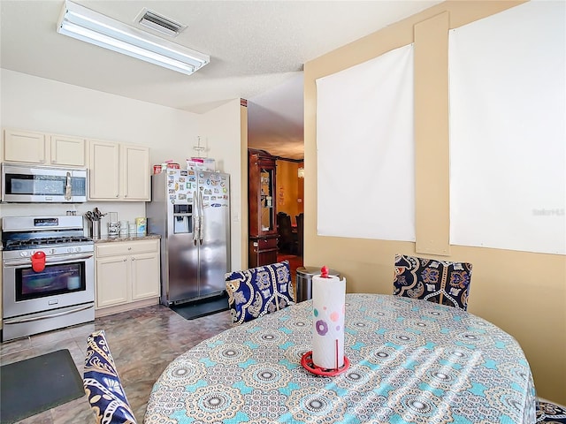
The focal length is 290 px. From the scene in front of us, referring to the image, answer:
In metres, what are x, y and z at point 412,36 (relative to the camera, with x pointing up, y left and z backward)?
(1.45, -1.07, -2.38)

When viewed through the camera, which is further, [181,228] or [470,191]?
[181,228]

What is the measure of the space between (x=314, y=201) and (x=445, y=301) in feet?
5.59

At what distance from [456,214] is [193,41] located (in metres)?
2.77

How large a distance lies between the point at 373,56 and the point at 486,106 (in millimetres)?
1107

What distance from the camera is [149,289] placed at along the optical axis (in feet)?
12.7

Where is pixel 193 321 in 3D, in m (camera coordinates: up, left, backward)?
(-1.28, 1.05, -3.38)

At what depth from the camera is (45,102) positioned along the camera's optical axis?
3.58 metres

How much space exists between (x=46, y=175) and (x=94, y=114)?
1105mm

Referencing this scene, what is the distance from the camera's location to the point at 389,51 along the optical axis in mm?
2527

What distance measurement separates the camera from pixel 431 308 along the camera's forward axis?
1573mm

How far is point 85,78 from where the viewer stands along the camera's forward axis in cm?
354

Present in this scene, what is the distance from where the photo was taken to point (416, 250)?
2.37 meters

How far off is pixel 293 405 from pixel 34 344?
127 inches

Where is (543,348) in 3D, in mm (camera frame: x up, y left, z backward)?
(-867, -1654, -1831)

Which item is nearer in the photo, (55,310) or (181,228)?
(55,310)

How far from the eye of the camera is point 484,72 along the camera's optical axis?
79.7 inches

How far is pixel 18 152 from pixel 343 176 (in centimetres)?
353

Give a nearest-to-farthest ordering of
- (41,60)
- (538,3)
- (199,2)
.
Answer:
(538,3) < (199,2) < (41,60)

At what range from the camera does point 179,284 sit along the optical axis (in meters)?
3.96

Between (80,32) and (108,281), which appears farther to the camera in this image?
(108,281)

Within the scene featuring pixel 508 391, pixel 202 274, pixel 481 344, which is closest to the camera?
pixel 508 391

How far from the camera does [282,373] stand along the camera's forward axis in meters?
0.97
